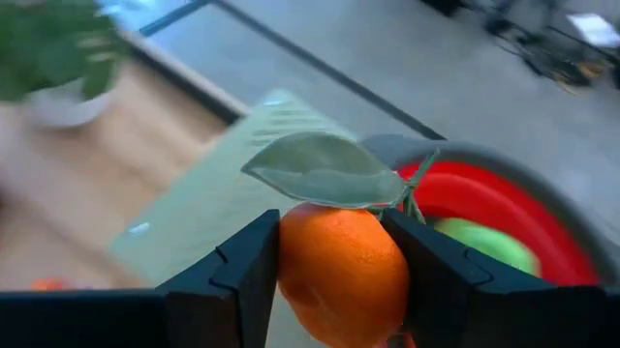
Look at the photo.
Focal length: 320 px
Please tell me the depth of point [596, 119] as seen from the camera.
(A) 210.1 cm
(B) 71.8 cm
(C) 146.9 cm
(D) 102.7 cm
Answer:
A
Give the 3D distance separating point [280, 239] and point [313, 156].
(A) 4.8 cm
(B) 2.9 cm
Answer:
B
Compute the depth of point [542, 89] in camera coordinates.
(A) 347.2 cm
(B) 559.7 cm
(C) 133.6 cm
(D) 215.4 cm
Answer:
D
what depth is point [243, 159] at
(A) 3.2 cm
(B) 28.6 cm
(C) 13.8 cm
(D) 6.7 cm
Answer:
B
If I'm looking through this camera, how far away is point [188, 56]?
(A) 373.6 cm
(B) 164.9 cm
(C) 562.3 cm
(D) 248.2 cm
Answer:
B
